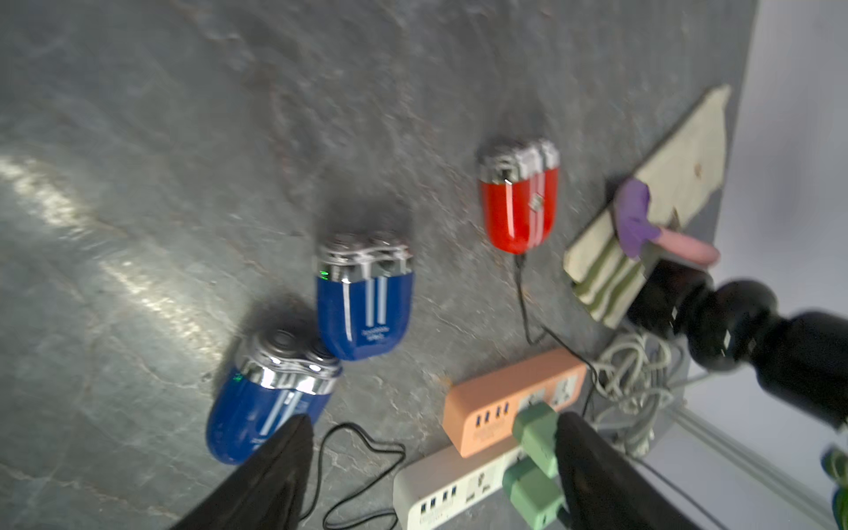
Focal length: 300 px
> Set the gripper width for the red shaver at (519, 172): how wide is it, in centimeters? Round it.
The red shaver at (519, 172) is roughly 5 centimeters across.
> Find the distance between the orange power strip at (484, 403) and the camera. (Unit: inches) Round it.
From the viewpoint of this photo, the orange power strip at (484, 403) is 10 inches away.
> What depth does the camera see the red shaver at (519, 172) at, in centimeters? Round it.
Along the camera's viewing axis, the red shaver at (519, 172) is 18 centimeters out.
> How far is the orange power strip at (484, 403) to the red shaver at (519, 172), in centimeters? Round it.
The red shaver at (519, 172) lies at a distance from the orange power strip at (484, 403) of about 18 centimeters.
